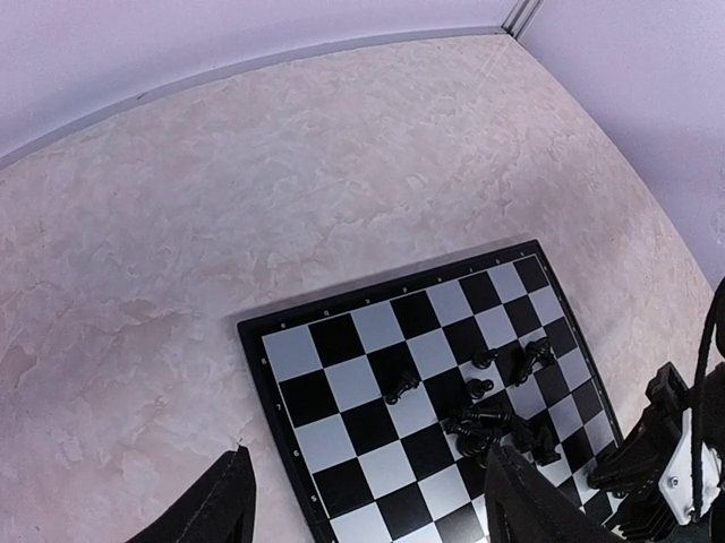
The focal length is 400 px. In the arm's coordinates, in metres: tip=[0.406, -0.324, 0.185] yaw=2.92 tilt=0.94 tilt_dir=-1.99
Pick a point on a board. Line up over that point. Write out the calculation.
Board: at (376, 470)
Where the gripper would land: (301, 462)
Gap right in the picture: about 0.049 m
Gap up in the picture: about -0.005 m
Picture right, in the arm's axes = (cos(yaw), sin(yaw)) = (cos(2.92), sin(2.92)) = (-0.976, 0.220)
Picture up, in the arm's axes = (-sin(yaw), cos(yaw)) = (-0.220, -0.976)
Move = gap right * picture right + gap up * picture up = 0.049 * (-0.976, 0.220) + (-0.005) * (-0.220, -0.976) = (-0.047, 0.016) m
New position = tip + move = (0.406, -0.324) + (-0.047, 0.016) = (0.359, -0.308) m
Length of the move = sqrt((-0.047)^2 + 0.016^2) = 0.050 m
Lined up already (within 0.02 m)? 0.050 >= 0.02, so no
